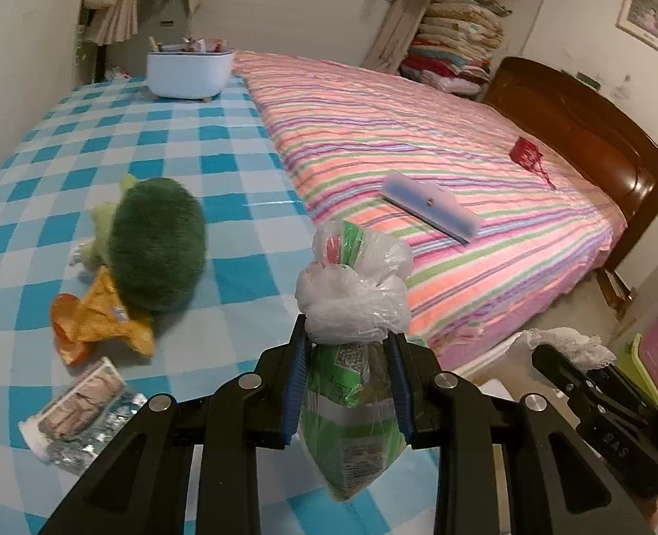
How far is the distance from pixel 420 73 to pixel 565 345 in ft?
8.973

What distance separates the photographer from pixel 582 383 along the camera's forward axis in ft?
0.414

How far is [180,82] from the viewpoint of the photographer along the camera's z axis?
502 millimetres

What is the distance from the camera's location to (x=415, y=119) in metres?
0.830

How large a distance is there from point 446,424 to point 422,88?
69.07 inches

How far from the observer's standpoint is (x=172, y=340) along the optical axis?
0.716 feet

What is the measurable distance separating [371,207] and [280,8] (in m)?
2.482

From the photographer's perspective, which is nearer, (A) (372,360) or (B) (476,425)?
(B) (476,425)

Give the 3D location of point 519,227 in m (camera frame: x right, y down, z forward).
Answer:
(0.378, -0.075, 0.509)

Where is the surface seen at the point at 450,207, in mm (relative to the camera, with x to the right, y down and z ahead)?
(161, -79, 371)

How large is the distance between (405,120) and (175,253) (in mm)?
804

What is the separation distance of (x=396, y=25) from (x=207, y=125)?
8.579ft

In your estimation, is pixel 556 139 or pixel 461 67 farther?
pixel 461 67

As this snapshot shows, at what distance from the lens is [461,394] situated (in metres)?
0.070

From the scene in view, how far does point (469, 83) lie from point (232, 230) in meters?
2.640

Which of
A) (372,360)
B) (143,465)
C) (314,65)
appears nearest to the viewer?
(143,465)

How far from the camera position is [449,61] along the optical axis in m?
1.890

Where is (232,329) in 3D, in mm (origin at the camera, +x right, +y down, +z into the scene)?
(-81, 52, 240)

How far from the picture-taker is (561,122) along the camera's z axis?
147.2 cm

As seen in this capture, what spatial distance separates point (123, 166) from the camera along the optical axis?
35.0cm

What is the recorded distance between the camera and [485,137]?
3.301 feet

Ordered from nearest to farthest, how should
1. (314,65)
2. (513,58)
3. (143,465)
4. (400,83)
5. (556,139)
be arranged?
(143,465) → (314,65) → (400,83) → (556,139) → (513,58)

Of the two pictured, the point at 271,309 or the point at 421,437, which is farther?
the point at 271,309
